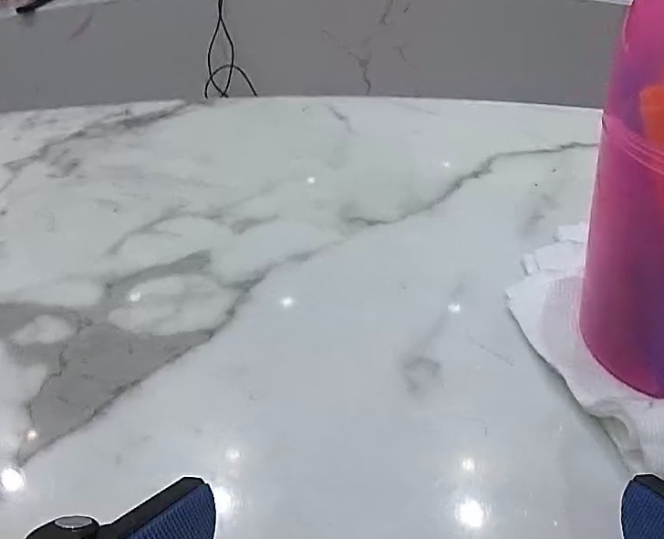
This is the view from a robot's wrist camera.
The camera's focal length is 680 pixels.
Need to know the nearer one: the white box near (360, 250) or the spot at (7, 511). No white box in view.
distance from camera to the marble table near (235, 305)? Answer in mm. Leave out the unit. 275
